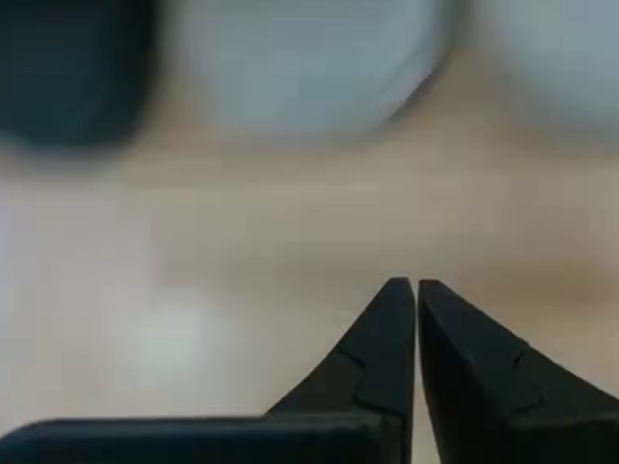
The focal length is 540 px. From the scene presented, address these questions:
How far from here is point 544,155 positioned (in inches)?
5.47

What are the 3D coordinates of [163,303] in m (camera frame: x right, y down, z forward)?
(-0.048, 0.024, 0.185)

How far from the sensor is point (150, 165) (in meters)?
0.191

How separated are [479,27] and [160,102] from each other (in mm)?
113

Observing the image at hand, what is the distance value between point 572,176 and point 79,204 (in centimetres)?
16.7

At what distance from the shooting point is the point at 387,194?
0.156m

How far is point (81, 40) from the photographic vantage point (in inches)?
7.15

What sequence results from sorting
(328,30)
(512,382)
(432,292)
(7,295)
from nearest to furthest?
(512,382) → (432,292) → (328,30) → (7,295)

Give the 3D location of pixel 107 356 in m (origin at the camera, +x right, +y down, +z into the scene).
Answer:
(-0.068, 0.042, 0.193)

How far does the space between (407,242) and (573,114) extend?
57 millimetres

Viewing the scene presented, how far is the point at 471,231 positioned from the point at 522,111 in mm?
37

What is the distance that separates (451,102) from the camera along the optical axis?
0.492 ft

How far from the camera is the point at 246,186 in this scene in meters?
0.175

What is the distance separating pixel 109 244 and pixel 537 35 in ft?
0.504

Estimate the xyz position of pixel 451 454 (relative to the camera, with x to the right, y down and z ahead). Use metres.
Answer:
(0.022, 0.034, 0.080)

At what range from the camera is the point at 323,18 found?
14.3 centimetres

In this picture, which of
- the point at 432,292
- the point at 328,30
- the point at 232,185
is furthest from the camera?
the point at 232,185

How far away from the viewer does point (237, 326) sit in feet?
0.569

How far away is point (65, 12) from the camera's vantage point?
7.26 inches

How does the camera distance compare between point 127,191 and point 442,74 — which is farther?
point 127,191

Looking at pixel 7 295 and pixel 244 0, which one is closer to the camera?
pixel 244 0

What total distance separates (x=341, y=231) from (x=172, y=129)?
72 millimetres

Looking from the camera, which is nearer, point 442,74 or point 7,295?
point 442,74
